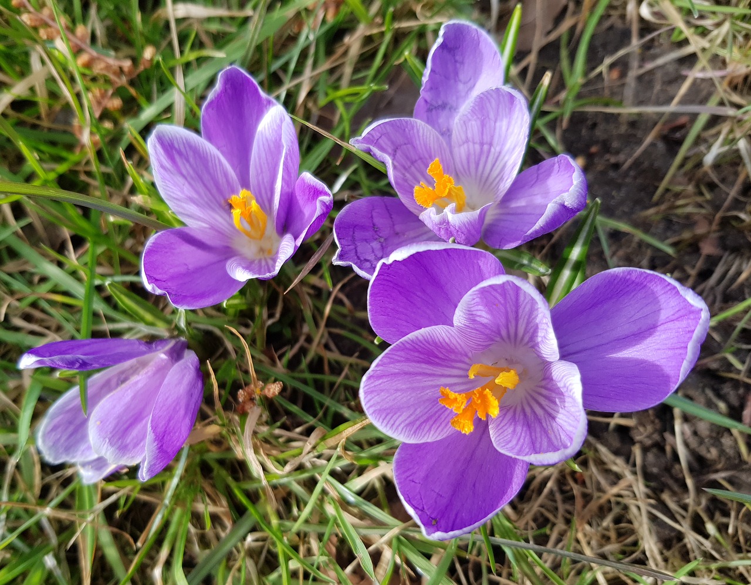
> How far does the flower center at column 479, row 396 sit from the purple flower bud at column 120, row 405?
9.3 cm.
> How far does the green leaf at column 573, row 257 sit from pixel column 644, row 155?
7.2 cm.
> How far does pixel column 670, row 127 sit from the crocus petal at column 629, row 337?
10.6 cm.
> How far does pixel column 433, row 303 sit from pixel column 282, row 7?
12.6 cm.
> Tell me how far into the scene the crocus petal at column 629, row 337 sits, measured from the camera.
16.5 cm.
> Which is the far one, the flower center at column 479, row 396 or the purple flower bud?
The purple flower bud.
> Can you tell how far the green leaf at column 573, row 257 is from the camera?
18.8 cm.
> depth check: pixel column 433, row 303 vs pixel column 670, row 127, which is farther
Pixel column 670, row 127.
